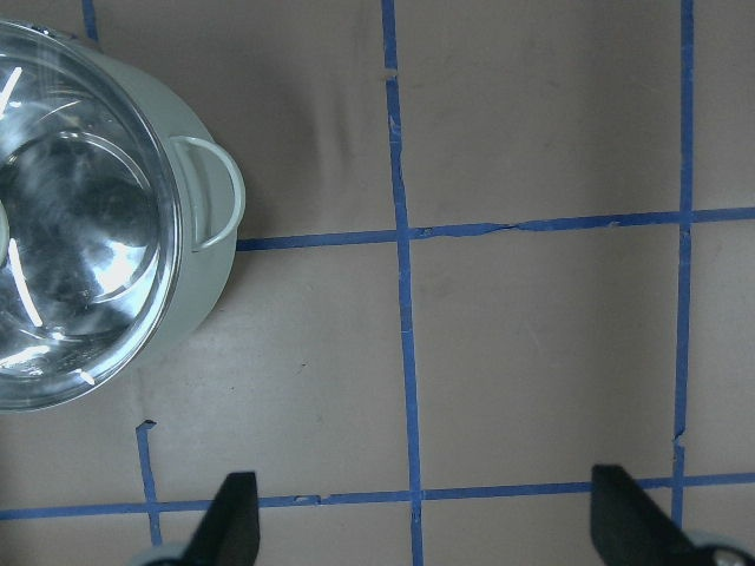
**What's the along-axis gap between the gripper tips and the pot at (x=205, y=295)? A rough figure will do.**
25 centimeters

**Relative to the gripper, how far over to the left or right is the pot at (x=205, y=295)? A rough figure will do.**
Left by 14 centimeters

